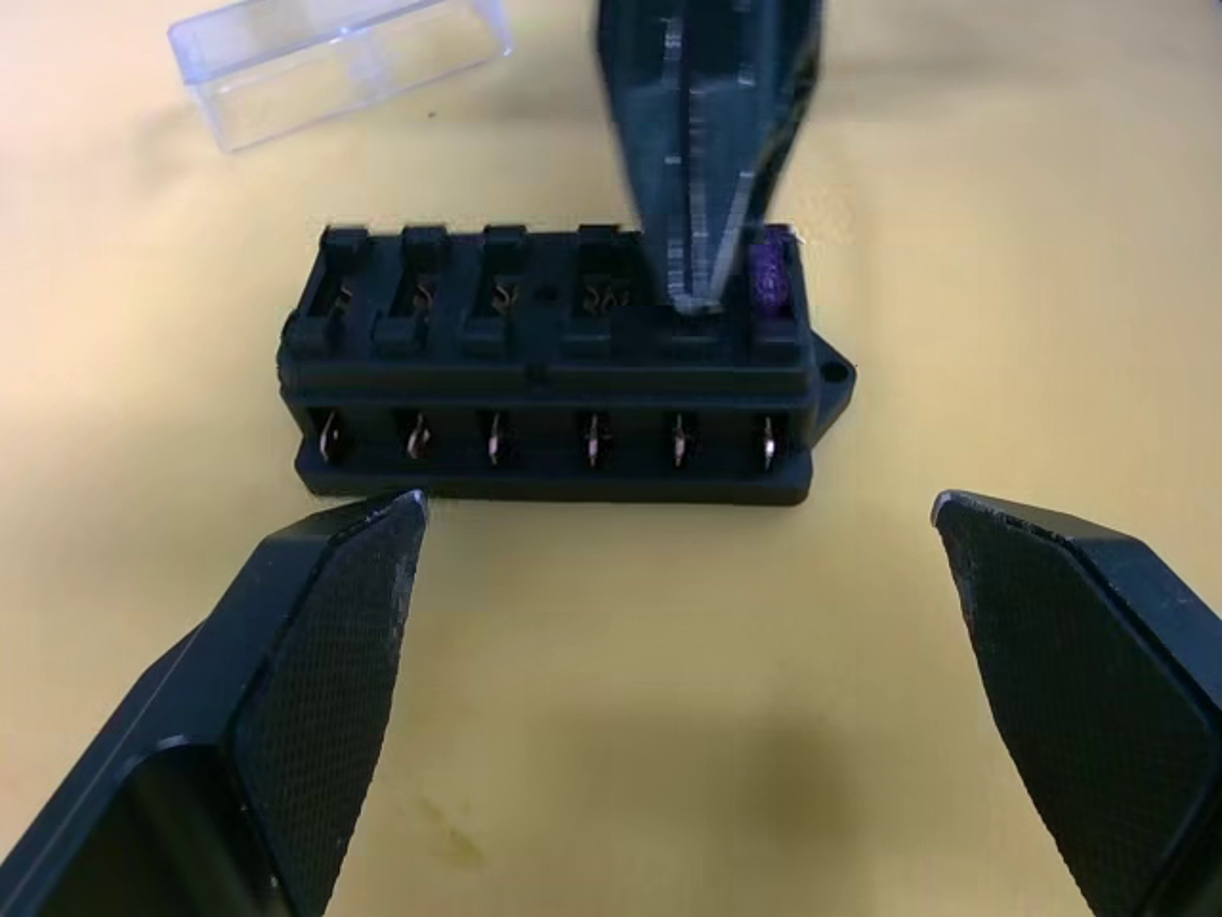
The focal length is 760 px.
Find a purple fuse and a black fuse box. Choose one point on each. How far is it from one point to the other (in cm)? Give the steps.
Purple fuse: pixel (766, 258), depth ≈ 12.4 cm
Black fuse box: pixel (503, 362), depth ≈ 12.1 cm
Gap in the image plane ≈ 4.6 cm
Depth gap = 12.4 − 12.1 = 0.3 cm
Distance = √(gap in the image plane² + depth gap²) = √(4.6² + 0.3²) = 4.6 cm
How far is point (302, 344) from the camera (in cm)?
12.5
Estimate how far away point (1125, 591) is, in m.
0.067
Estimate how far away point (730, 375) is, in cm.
11.7
